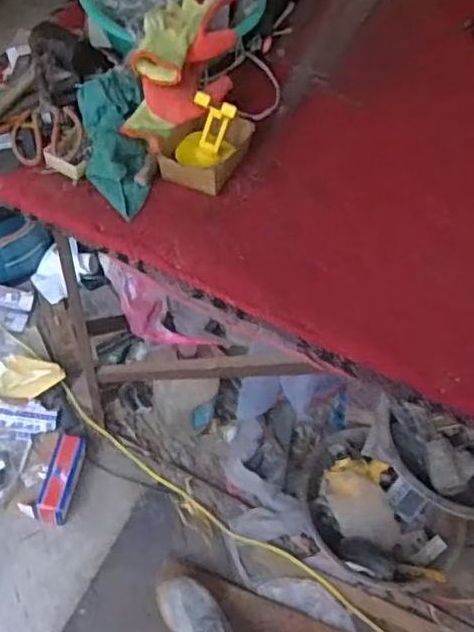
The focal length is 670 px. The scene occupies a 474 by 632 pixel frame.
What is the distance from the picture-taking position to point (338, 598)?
1.503m

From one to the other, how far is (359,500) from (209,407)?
425 millimetres

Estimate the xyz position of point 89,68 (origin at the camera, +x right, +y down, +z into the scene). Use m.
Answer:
(-0.243, -0.406, 1.095)

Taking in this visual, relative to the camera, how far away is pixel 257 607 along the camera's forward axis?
1.484m

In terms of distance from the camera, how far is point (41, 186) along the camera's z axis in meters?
1.015

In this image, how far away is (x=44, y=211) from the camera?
1013 mm

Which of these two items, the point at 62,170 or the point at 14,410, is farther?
the point at 14,410

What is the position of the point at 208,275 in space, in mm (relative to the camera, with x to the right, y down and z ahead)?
(-42, -58, 966)

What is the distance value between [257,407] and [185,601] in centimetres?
46.7

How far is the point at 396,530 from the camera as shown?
1.553m

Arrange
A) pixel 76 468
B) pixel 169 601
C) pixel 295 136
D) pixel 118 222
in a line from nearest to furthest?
pixel 118 222 → pixel 295 136 → pixel 169 601 → pixel 76 468

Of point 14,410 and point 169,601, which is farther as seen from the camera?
point 14,410

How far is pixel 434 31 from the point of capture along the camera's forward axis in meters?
1.346

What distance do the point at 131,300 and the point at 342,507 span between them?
661 millimetres

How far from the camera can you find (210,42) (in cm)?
106.9

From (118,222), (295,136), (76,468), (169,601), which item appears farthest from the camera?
(76,468)

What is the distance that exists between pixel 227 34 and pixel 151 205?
12.49 inches

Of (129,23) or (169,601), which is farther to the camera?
(169,601)

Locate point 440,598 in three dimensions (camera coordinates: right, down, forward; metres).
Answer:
(0.468, 0.651, 1.543)

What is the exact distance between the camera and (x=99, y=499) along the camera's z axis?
62.89 inches

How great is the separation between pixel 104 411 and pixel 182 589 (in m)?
0.497

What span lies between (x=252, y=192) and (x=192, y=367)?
1.206 feet

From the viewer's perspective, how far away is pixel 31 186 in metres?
1.015
